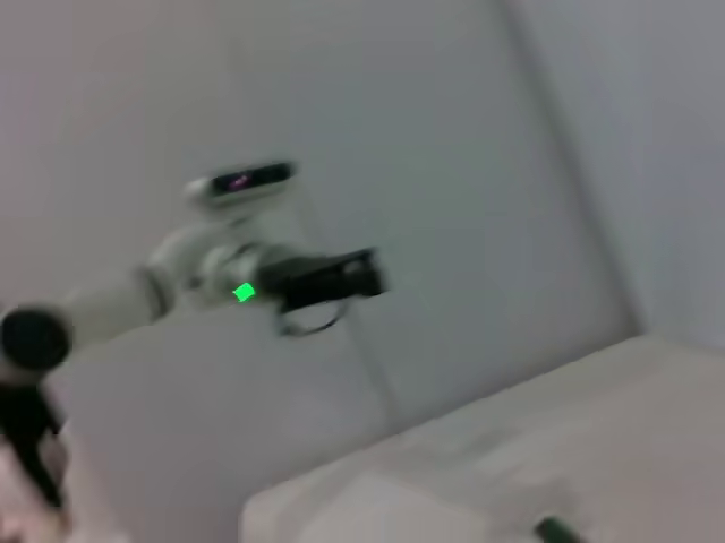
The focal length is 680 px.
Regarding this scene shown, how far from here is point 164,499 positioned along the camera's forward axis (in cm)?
88.2

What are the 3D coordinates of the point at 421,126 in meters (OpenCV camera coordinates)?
(0.067, -0.190, 0.882)

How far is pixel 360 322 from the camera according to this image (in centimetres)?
90.6

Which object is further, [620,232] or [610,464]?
[620,232]

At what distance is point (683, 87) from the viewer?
2.100ft

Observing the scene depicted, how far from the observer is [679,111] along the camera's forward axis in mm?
661

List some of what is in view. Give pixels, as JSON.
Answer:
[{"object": "case", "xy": [555, 527]}]

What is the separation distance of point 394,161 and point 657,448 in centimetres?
46.0

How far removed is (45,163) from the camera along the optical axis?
823 mm

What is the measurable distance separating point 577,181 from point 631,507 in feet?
1.606

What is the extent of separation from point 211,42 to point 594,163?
0.498m

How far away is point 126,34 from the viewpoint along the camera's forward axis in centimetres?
81.6

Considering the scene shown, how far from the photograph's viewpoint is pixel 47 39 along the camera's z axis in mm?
806

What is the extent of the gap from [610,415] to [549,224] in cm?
29.1

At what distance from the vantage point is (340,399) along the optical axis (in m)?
0.914

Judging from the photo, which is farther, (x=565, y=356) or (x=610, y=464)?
(x=565, y=356)

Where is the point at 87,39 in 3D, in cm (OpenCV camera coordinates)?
(-33.1, -27.5, 81.2)
